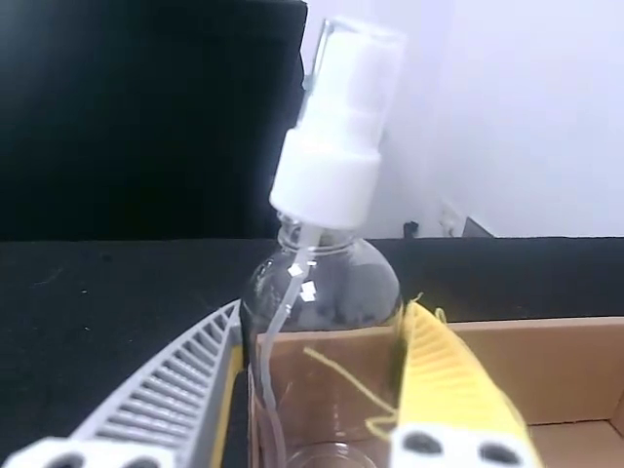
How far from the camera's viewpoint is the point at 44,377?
0.235 m

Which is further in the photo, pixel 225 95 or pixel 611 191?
pixel 611 191

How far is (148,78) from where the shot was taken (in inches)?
18.00

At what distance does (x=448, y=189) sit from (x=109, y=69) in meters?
1.158

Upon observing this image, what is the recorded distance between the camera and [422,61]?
56.94 inches

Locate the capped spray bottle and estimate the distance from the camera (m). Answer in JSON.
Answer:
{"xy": [327, 292], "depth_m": 0.105}

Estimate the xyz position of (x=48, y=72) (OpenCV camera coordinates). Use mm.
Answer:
(-242, -149, 428)

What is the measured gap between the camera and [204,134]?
0.499 meters

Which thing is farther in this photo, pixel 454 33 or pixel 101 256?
pixel 454 33

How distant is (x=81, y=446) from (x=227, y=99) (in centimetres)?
45.6

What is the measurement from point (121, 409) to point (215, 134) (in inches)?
17.55

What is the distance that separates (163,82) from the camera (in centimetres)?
46.3

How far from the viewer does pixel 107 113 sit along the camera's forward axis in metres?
0.460

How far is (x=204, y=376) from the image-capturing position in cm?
9.3

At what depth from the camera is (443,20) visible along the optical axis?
53.26 inches

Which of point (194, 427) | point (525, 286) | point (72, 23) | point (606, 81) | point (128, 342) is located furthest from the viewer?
point (606, 81)

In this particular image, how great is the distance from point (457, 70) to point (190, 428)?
4.654 ft

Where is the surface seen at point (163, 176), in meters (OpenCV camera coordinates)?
(-0.156, -0.058, 0.506)
